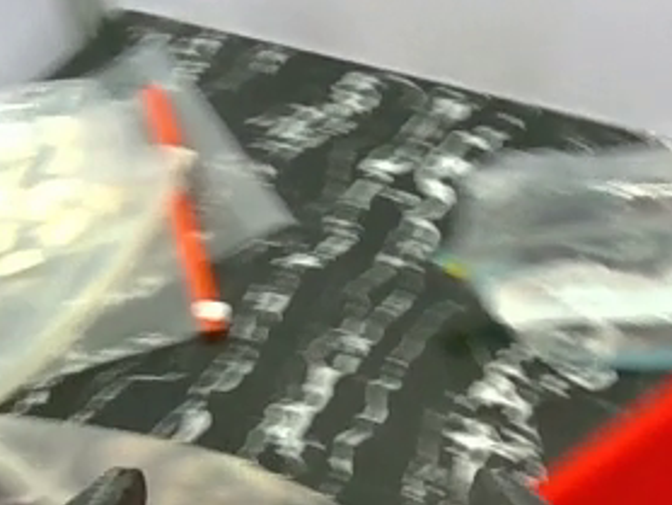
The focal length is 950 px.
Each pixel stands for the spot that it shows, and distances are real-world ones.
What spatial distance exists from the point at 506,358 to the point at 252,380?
0.148m

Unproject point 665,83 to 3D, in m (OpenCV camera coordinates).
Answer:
(0.214, -0.108, 0.635)

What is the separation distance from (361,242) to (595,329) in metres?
0.175

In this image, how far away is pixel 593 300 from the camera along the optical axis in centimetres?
50.4

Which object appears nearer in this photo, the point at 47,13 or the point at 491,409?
the point at 491,409

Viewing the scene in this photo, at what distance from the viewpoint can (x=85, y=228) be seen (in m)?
0.656

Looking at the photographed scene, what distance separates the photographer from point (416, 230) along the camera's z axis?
626 millimetres

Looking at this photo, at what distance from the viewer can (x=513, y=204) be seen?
0.481 metres

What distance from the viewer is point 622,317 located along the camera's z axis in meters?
0.501

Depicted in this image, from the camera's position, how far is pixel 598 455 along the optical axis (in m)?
0.404

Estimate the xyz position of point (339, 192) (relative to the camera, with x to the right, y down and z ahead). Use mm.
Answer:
(2, -40, 662)

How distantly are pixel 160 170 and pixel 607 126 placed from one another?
31.3 cm

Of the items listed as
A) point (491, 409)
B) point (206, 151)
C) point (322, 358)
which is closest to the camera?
point (491, 409)

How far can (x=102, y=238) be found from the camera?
649mm

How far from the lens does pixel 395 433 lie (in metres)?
0.515

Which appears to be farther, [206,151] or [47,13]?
[47,13]

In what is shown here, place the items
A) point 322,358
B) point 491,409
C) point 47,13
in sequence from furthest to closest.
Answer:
point 47,13 → point 322,358 → point 491,409

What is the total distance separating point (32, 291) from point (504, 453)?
327mm

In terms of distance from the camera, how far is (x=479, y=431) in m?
0.509

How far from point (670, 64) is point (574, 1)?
2.90 inches

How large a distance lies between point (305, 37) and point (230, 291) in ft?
0.883

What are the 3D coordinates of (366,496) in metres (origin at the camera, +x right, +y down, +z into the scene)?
(0.016, 0.129, 0.490)

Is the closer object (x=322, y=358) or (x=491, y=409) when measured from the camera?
(x=491, y=409)
